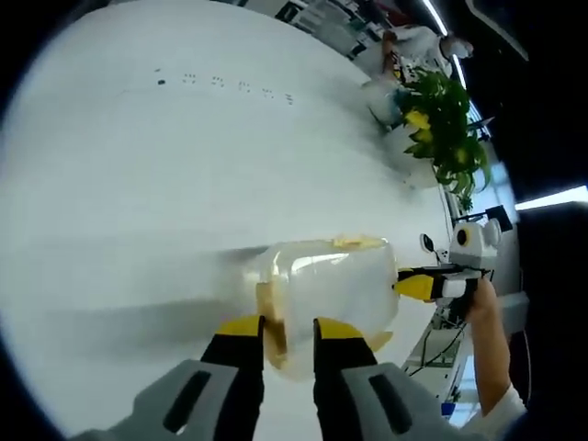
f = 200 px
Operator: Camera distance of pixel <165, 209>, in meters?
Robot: 0.148 m
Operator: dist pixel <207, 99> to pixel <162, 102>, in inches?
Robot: 2.4 in
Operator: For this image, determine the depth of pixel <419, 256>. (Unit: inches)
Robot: 18.7 in
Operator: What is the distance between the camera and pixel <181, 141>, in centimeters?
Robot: 16.6 cm
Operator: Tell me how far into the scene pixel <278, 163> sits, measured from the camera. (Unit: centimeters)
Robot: 23.6 cm
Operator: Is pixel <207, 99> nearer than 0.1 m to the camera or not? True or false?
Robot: False
